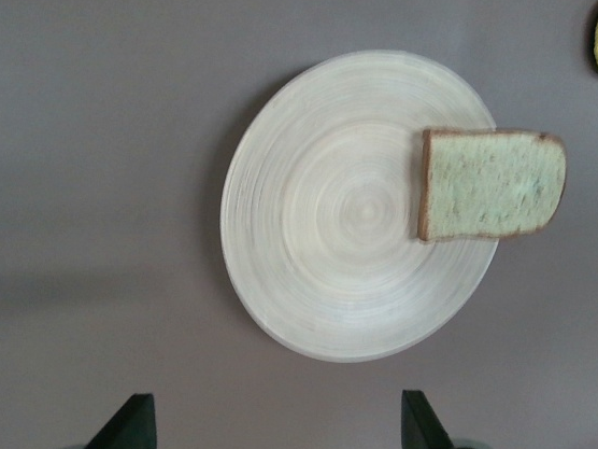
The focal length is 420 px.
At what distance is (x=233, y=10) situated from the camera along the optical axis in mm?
362

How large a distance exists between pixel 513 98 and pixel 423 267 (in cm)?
21.1

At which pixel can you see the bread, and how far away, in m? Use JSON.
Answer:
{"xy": [492, 185], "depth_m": 0.414}

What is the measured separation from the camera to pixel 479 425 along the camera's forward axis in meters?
0.564

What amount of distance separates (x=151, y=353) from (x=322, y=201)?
22.7cm

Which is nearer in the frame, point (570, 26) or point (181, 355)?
point (181, 355)

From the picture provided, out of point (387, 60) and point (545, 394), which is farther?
point (545, 394)

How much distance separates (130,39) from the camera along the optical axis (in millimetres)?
346

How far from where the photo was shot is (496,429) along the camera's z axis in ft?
1.888

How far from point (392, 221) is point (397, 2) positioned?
0.211m

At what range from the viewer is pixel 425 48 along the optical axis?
41.9 centimetres

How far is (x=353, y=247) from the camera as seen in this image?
43.6cm

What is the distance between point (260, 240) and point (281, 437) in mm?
251

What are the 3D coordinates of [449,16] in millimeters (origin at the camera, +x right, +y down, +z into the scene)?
(149, -205, 416)

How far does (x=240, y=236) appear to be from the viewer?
0.378m

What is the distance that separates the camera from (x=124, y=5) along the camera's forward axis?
1.112 ft

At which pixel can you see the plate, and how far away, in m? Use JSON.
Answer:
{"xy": [336, 210], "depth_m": 0.421}

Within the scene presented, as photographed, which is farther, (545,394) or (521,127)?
(545,394)

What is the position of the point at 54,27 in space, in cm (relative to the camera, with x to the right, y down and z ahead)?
(-18.9, -15.2, 33.0)
